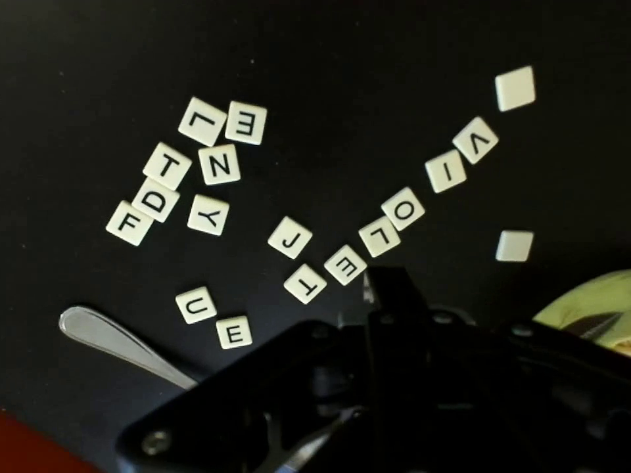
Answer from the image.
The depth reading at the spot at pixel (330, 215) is 10.8 in.
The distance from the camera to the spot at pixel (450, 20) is 9.7 in.
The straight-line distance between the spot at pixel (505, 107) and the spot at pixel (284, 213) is 5.3 in.
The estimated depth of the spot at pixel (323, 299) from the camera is 11.6 in.
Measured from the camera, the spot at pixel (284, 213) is 10.6 in away.
